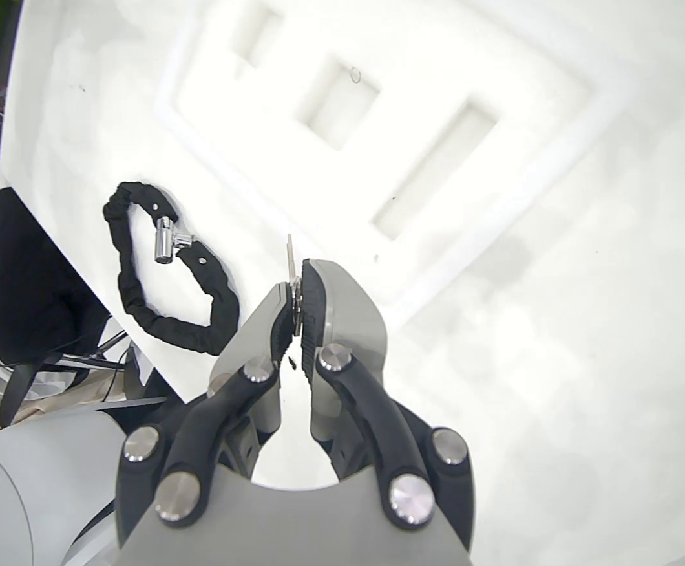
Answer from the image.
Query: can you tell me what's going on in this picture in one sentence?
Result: a robot gripper is holding a small thin metal object, which looks like a key, above a white table with a fabric-covered lock loop and a white tray with cut-out slots on it.
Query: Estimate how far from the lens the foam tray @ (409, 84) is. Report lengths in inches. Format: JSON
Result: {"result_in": 7.8}
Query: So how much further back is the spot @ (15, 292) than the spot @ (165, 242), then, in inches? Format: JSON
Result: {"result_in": 5.5}
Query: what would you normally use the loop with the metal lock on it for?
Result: locking up something like a bike
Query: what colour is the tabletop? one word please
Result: white
